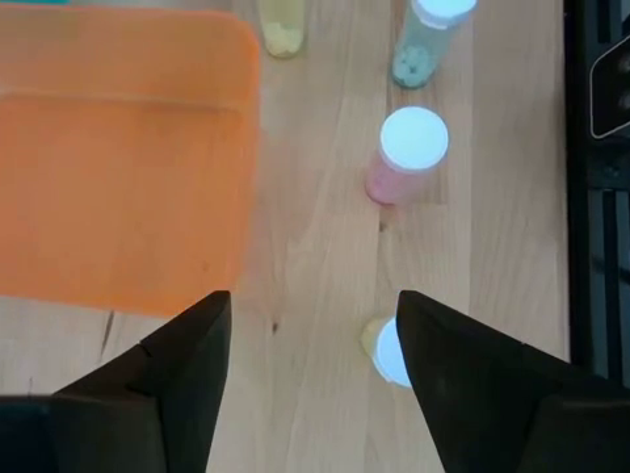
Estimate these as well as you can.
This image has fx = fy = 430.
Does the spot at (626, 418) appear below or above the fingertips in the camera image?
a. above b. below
b. below
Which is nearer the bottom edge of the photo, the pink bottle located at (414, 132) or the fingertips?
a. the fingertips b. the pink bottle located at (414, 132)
a. the fingertips
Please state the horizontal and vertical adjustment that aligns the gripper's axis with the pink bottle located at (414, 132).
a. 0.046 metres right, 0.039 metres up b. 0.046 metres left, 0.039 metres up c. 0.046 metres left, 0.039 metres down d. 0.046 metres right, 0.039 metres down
a. 0.046 metres right, 0.039 metres up
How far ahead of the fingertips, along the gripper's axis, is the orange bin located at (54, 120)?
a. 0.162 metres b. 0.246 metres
a. 0.162 metres
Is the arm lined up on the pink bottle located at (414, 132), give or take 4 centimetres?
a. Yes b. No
b. No
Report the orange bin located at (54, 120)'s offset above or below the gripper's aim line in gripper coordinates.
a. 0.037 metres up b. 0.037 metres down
a. 0.037 metres up
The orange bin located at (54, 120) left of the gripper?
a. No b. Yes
b. Yes
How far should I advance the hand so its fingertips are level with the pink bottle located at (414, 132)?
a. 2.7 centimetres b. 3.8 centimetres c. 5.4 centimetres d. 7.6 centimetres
d. 7.6 centimetres
